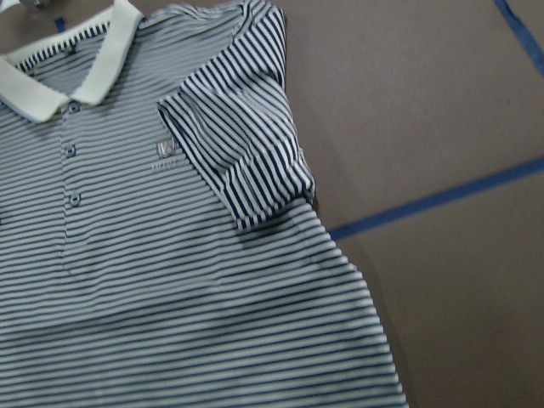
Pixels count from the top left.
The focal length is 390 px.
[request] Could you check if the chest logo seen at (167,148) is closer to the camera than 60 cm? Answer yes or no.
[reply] Yes.
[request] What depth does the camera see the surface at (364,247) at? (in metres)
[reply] 0.283 m.
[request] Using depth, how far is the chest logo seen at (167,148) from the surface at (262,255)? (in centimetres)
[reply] 13.5 cm.
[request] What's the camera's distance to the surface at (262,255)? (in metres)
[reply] 0.301 m.
